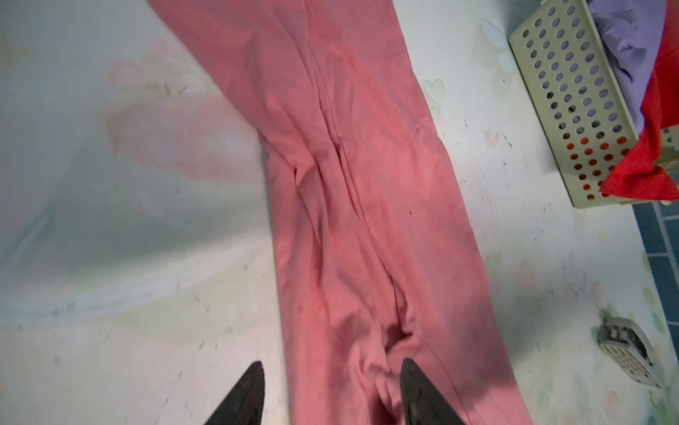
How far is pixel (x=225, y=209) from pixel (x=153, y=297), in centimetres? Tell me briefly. As the crow flies, pixel (x=225, y=209) to pixel (x=153, y=297) is 8.0 cm.
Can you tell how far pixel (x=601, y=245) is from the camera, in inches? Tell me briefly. Looking through the camera, pixel (x=601, y=245) is about 15.2 in away.
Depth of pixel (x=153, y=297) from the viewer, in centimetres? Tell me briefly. The camera is separated from pixel (x=153, y=297) by 17.8 cm.
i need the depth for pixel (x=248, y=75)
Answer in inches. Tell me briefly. The distance between the lens and pixel (x=248, y=75) is 8.5 in.
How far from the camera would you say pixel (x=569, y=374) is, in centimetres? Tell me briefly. Pixel (x=569, y=374) appears at a camera distance of 32.2 cm.
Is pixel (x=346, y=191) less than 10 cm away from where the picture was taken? no
